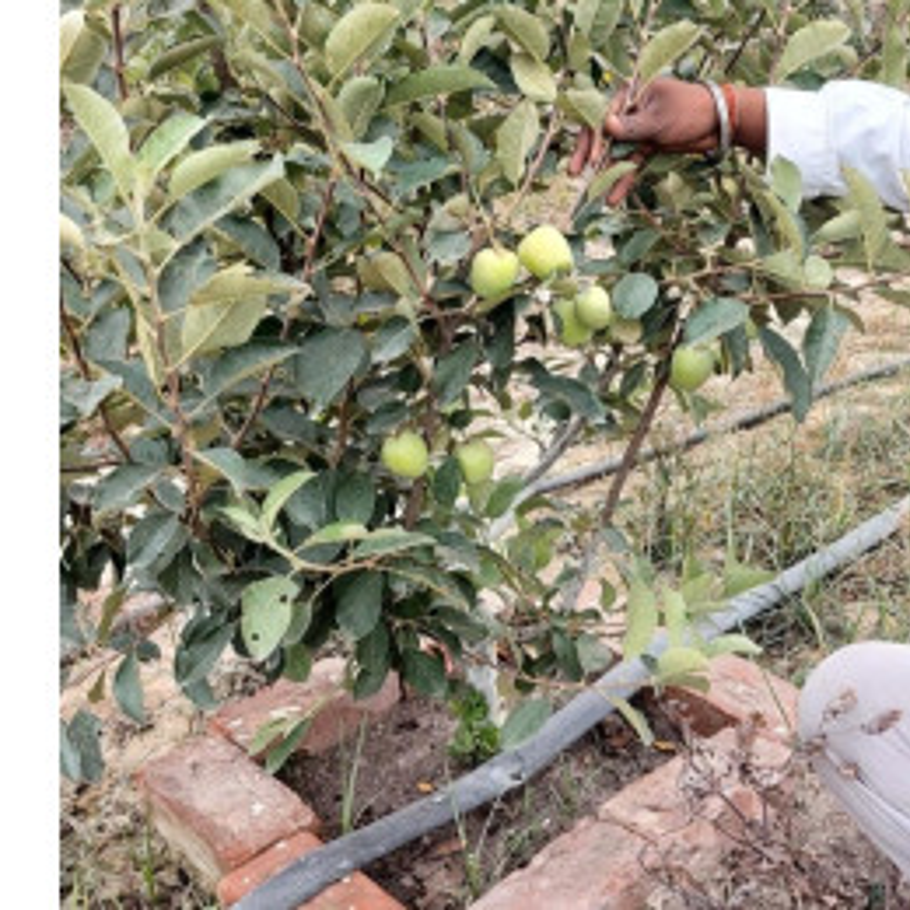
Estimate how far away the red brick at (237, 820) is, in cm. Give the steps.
Edge pixels: (181, 740), (254, 858)
Physical size ≈ 17.9 cm
Size in the image = √((254 − 181)² + (858 − 740)²) = 139 px
Focal length ≈ 1470 px
Depth = focal length × physical size / size in the image = 1470 × 17.9 / 139 = 189.3 cm
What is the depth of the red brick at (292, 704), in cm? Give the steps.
Edge pixels: (240, 747), (395, 676)
Physical size ≈ 24.3 cm
Size in the image = √((395 − 240)² + (747 − 676)²) = 170 px
Depth = focal length × physical size / size in the image = 1470 × 24.3 / 170 = 210.1 cm
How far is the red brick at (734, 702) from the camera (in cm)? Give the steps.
Edge pixels: (655, 698), (796, 698)
Physical size ≈ 20.0 cm
Size in the image = 796 − 655 = 141 px
Depth = focal length × physical size / size in the image = 1470 × 20.0 / 141 = 208.5 cm
